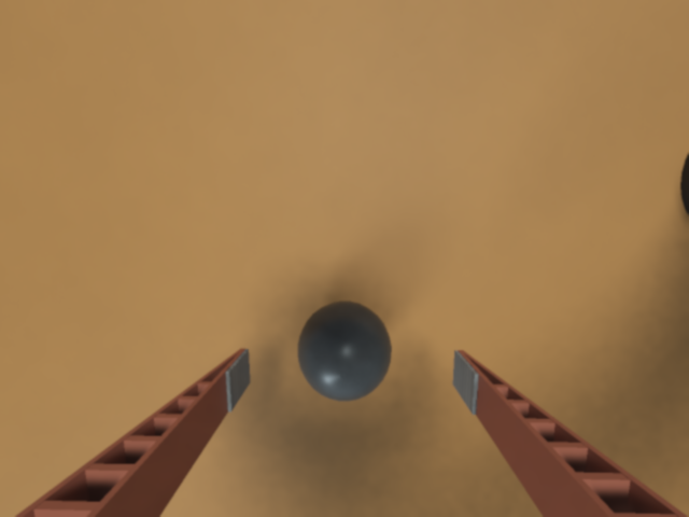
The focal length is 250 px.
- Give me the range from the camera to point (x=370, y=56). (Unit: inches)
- It's about 6.2 in away.
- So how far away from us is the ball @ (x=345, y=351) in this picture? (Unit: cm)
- Depth: 12.7 cm.
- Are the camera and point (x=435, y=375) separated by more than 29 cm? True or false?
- false
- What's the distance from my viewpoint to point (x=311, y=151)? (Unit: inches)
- Looks like 6.6 in.
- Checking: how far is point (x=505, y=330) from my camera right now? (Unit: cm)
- Point (x=505, y=330) sits about 17.9 cm away.
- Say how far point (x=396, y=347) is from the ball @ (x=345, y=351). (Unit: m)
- Around 0.070 m.
